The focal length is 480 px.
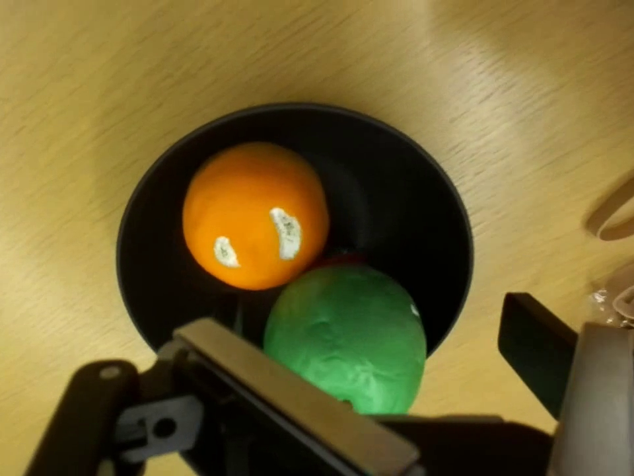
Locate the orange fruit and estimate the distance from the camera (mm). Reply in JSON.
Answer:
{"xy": [255, 218], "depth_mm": 211}

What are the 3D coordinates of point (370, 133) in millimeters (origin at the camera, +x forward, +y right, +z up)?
(221, 24, 47)

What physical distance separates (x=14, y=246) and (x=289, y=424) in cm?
29.3

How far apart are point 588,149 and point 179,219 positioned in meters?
0.228

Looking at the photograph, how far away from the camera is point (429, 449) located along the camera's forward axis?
86mm

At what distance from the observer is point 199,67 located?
251 millimetres

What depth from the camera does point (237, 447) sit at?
3.70 inches

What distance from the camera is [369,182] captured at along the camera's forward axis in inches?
10.79

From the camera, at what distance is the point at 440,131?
10.75 inches

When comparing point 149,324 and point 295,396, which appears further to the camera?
point 149,324

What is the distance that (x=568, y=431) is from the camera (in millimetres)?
84

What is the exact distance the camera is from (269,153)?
0.224 metres

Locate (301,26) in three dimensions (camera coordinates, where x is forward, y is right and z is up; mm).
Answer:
(244, -8, 106)

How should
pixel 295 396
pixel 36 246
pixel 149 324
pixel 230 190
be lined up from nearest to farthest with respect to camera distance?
1. pixel 295 396
2. pixel 230 190
3. pixel 149 324
4. pixel 36 246

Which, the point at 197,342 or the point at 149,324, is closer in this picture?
the point at 197,342

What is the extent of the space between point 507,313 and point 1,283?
0.317 meters

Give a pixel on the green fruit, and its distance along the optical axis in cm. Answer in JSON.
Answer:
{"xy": [352, 330], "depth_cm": 20.3}

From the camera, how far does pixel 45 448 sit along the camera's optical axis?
7.8 centimetres

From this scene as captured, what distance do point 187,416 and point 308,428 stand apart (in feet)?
0.136
